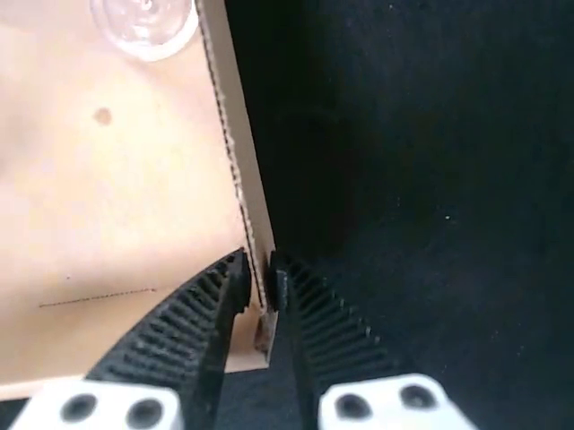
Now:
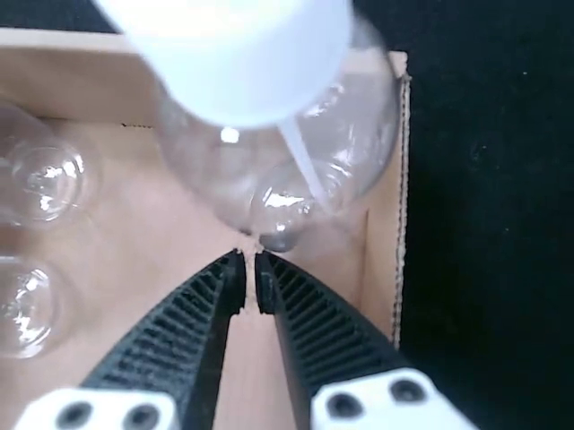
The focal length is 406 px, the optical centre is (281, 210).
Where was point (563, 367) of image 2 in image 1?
[439, 138]
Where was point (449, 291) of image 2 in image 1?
[328, 84]
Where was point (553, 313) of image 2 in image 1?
[429, 86]
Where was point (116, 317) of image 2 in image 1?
[18, 170]
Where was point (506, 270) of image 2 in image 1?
[382, 50]
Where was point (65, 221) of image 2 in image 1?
out of view
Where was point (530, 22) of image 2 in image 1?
out of view
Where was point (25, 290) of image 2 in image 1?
out of view
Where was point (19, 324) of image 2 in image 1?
out of view
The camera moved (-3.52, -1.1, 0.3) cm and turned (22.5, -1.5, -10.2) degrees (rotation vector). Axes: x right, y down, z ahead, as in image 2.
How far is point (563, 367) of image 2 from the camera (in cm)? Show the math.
Same point in image 1: (439, 138)
Lens distortion: small
Without the rotation = (439, 138) rotated by (-22.5, 1.5, 10.2) degrees = (451, 330)
Shift in x = 451 − 563 = -112 px
Pixels from centre = 451 − 281 = 170 px
Depth = (focal length × move right − pixels from centre × move ahead) / shift = (406 × (-3.52) − 170 × 0.3) / (-112) = (-1429.12 − 51) / (-112) = -1480.12 / (-112) = 13.2 cm
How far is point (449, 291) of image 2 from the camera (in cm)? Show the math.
Same point in image 1: (328, 84)
Lens distortion: small
Without the rotation = (328, 84) rotated by (-22.5, 1.5, 10.2) degrees = (344, 257)
Shift in x = 344 − 449 = -105 px
Pixels from centre = 344 − 281 = 63 px
Depth = (focal length × move right − pixels from centre × move ahead) / shift = (406 × (-3.52) − 63 × 0.3) / (-105) = (-1429.12 − 18.9) / (-105) = -1448.02 / (-105) = 13.8 cm
